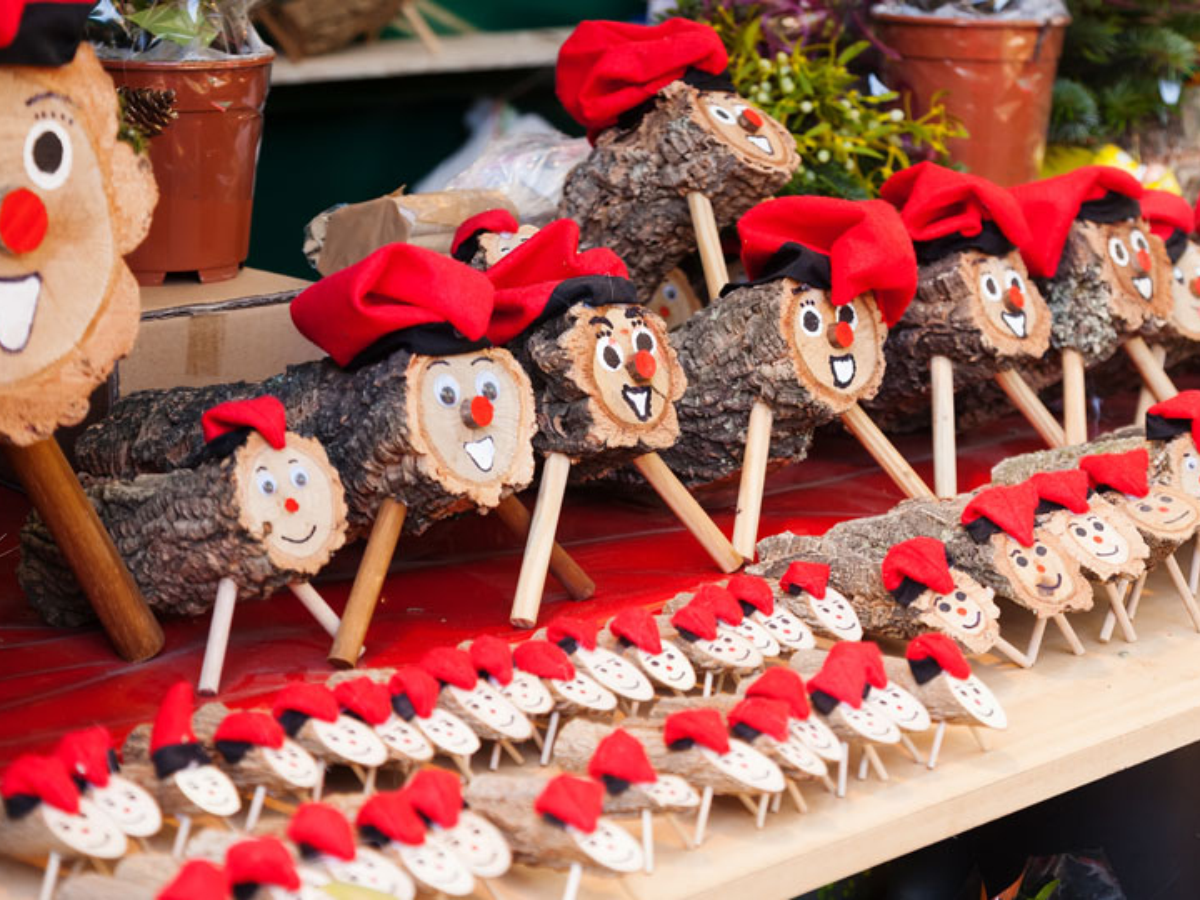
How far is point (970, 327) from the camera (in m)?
1.767
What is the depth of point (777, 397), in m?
1.635
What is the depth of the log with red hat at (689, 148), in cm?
177.1
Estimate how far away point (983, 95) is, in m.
2.209
